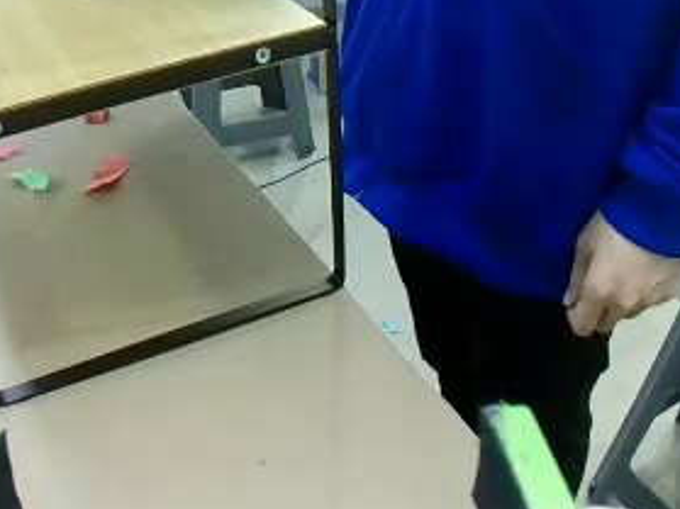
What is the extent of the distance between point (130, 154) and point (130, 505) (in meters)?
0.32

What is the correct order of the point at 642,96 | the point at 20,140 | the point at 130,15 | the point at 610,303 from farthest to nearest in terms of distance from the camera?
the point at 20,140 → the point at 610,303 → the point at 642,96 → the point at 130,15

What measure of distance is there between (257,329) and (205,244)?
0.293 ft

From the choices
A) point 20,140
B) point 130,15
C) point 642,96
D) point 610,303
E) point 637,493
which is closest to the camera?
point 130,15

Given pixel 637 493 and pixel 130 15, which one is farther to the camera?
pixel 637 493

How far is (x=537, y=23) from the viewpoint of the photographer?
0.50 meters

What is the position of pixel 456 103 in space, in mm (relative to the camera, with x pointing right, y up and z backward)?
(81, 101, -586)

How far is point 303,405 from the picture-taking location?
17.00 inches

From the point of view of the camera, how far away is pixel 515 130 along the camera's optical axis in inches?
21.68

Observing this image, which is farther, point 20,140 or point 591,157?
point 20,140

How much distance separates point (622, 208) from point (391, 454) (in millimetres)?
226

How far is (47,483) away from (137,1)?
25.3cm

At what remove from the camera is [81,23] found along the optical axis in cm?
42.1

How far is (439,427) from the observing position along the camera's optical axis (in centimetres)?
41.7

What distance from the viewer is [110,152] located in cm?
63.2

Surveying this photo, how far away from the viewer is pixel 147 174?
60.6cm

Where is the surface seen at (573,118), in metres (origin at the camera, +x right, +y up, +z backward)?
(0.146, 0.081, -0.524)

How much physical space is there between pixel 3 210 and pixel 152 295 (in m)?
0.15

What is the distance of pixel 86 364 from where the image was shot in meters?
0.45

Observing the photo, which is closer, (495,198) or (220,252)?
(220,252)

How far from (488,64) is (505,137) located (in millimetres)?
49

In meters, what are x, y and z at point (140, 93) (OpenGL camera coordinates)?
(-0.088, 0.071, -0.378)

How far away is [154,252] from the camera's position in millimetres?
536
